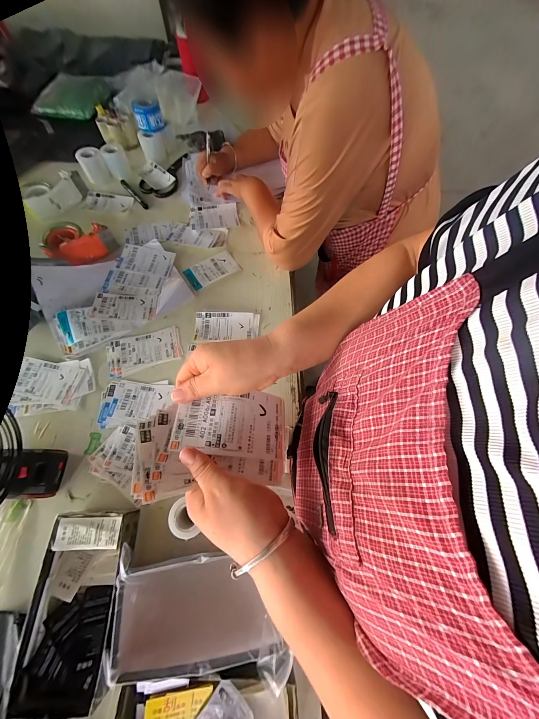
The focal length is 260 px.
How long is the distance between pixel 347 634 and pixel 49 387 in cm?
62.1

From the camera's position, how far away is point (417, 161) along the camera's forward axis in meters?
0.58

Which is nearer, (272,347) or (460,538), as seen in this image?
(460,538)

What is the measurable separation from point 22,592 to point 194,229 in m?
0.80

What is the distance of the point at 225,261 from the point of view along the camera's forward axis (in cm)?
67.7

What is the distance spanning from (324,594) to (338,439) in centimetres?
11.9

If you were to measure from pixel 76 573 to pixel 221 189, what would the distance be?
0.90 m

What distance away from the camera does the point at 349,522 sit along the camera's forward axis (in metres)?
0.20

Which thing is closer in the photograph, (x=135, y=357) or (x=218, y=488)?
(x=218, y=488)

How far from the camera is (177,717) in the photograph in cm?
32.0

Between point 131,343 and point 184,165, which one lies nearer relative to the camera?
point 131,343

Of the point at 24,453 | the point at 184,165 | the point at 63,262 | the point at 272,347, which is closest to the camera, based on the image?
the point at 272,347

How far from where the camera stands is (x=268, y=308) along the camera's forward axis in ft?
2.05

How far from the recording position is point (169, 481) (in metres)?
0.25

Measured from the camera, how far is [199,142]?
89.9 cm

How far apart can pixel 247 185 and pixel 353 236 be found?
32.6 centimetres

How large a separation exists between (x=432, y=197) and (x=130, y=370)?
854mm

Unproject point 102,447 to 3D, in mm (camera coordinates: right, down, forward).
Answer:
(-308, 163, 480)

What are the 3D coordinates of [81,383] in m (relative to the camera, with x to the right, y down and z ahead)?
(-0.381, 0.049, 0.527)

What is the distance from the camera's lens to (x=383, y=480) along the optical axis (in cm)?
18.1

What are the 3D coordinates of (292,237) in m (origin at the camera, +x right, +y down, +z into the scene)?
(0.051, -0.267, 0.569)

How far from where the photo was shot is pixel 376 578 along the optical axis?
16.8cm

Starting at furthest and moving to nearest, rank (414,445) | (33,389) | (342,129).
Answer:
(33,389) > (342,129) > (414,445)
